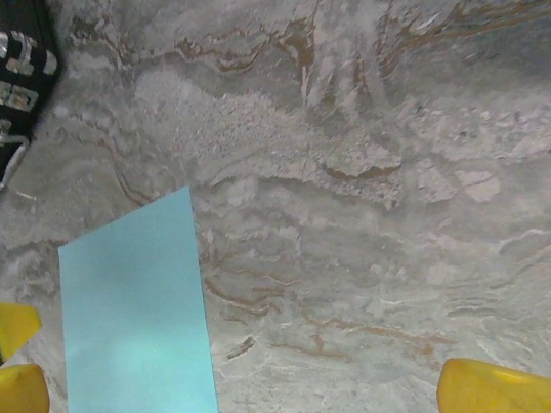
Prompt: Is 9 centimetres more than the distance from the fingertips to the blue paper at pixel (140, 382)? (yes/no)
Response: No.

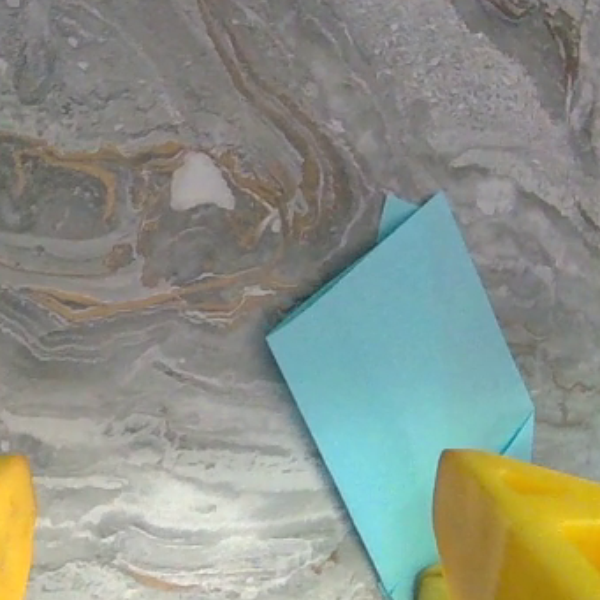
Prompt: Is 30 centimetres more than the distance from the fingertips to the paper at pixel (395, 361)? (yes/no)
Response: Yes.

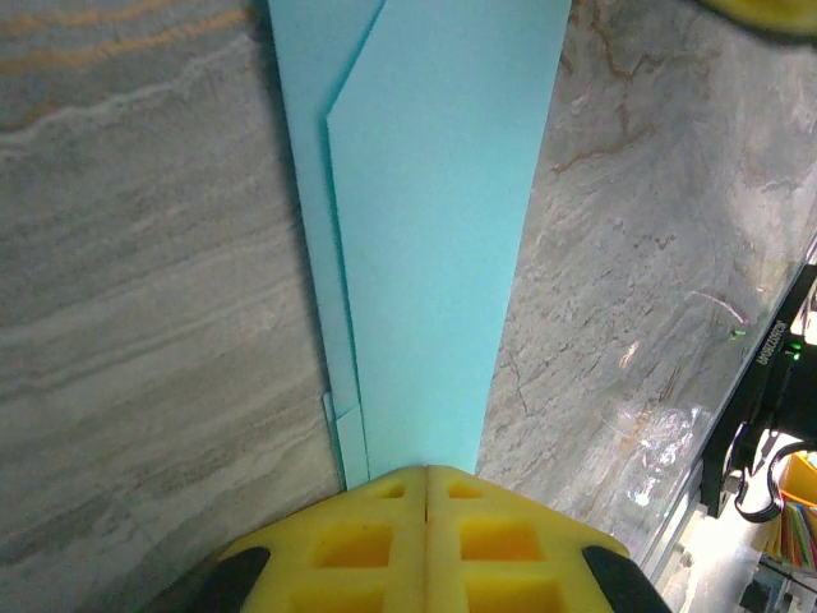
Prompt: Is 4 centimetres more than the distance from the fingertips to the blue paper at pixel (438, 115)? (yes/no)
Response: No.

